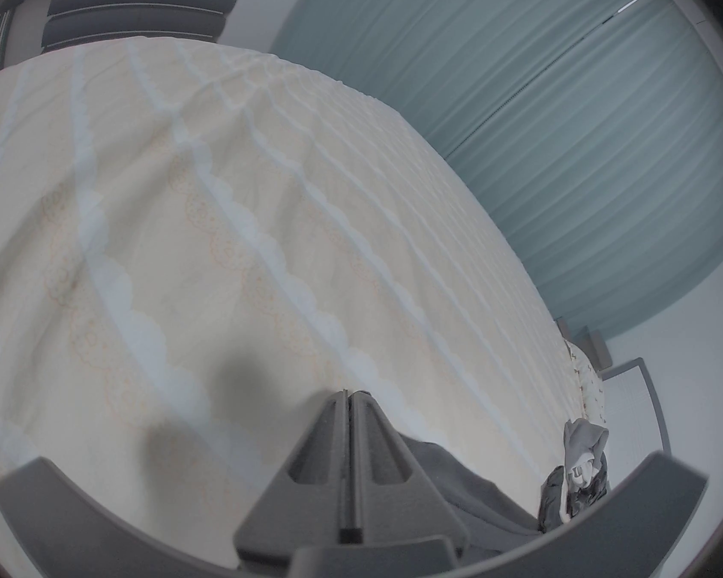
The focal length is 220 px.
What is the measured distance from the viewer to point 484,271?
0.41 metres

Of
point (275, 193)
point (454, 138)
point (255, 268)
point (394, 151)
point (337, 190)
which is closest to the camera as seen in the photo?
point (255, 268)

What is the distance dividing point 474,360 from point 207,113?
1.189ft

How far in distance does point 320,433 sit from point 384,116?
32.40 inches

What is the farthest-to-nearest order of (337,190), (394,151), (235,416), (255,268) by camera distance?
(394,151) > (337,190) > (255,268) > (235,416)

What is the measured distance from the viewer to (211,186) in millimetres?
117

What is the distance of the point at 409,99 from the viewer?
3.380 ft

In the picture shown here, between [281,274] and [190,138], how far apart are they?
0.13 metres

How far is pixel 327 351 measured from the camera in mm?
123

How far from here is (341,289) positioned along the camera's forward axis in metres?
0.15

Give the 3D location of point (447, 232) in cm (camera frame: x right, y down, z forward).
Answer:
(14.5, -9.5, 35.9)

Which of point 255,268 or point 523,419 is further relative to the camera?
point 523,419

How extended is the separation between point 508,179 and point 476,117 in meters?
0.38

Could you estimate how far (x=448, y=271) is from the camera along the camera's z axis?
0.28m

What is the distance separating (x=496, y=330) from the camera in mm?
309

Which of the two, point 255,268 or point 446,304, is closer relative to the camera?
point 255,268

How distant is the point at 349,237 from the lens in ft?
0.59

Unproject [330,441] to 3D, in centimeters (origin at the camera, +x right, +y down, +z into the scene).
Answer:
(-0.9, 4.9, 6.2)

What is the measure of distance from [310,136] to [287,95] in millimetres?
124

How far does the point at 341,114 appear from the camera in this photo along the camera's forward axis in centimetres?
35.3

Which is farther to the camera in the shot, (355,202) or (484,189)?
(484,189)

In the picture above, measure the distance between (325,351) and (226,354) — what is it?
53 millimetres

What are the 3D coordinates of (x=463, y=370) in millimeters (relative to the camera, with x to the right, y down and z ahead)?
(101, 80, 203)
